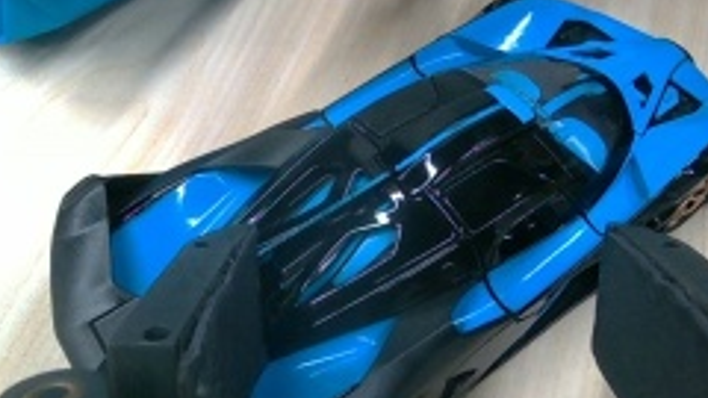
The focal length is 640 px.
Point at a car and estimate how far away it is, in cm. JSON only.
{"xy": [432, 199], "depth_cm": 11.4}
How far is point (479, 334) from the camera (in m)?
0.11
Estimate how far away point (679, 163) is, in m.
0.13
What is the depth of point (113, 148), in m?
0.16
